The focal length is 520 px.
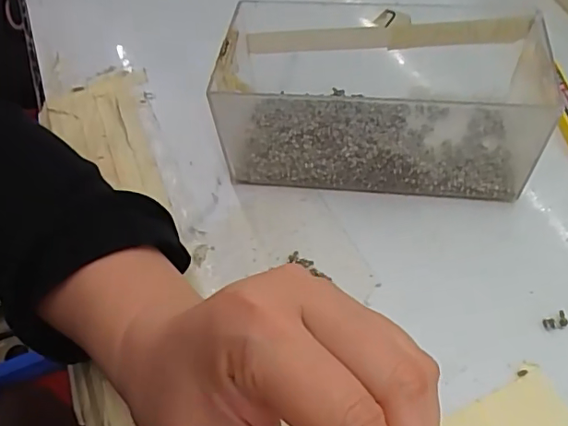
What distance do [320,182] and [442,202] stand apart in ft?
0.24

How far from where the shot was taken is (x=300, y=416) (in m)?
0.13

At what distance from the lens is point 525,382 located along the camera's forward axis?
23.9 centimetres

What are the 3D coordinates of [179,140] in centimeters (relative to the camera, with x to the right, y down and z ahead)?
(-7.1, -4.9, 36.3)

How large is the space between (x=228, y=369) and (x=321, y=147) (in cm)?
19.9

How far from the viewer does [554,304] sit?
26.0 cm

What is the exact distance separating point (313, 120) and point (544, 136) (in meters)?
0.13

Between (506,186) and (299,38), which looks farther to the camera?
(299,38)

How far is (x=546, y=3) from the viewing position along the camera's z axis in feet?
1.45

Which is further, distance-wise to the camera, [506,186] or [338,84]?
[338,84]

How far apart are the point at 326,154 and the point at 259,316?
192 mm

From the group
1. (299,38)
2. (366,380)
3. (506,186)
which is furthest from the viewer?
(299,38)

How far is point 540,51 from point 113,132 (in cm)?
27.1

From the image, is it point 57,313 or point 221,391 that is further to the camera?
point 57,313

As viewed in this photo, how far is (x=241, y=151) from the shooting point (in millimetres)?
331

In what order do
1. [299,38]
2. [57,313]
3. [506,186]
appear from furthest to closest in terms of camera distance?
[299,38], [506,186], [57,313]

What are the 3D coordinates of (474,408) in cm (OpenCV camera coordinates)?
(8.7, 9.0, 23.2)

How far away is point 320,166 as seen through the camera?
0.31 meters

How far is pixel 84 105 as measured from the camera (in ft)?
1.28

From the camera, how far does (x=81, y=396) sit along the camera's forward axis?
0.26 meters

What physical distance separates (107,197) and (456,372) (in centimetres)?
18.9

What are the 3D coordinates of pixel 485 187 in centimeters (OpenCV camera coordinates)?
(11.8, -1.4, 30.4)

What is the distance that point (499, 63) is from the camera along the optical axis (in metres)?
0.33
